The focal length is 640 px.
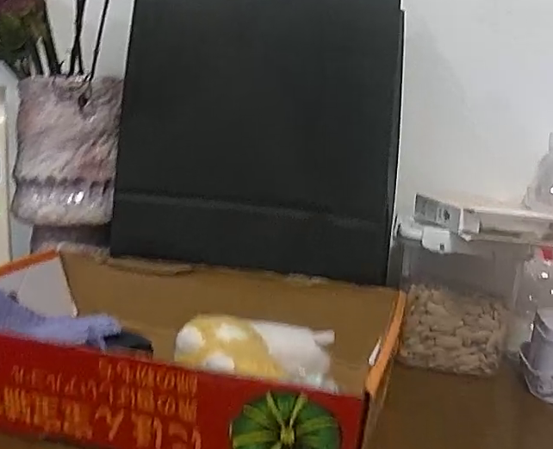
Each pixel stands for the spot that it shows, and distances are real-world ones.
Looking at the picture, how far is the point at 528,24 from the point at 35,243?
536mm

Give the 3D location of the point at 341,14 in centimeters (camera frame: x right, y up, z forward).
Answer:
(5.4, 17.7, 51.4)

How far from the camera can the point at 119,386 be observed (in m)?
0.330

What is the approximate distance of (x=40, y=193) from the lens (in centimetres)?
58.7

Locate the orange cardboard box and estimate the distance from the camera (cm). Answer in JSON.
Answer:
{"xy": [131, 400], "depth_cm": 33.0}

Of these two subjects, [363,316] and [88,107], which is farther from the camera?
[88,107]

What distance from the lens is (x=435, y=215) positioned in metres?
0.545

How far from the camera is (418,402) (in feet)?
1.522

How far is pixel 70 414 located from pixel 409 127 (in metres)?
0.429

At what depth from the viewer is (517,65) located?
23.27 inches

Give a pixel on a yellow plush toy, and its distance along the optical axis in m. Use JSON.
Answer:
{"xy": [243, 348], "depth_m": 0.399}

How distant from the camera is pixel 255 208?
1.821 ft

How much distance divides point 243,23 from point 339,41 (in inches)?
3.47

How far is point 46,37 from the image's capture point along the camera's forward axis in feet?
1.868

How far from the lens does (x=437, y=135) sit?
2.034 feet

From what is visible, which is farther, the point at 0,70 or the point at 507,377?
the point at 0,70

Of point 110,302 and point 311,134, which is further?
point 110,302

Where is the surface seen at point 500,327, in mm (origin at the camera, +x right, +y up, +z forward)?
(191, -82, 519)

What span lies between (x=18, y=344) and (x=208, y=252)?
9.60 inches
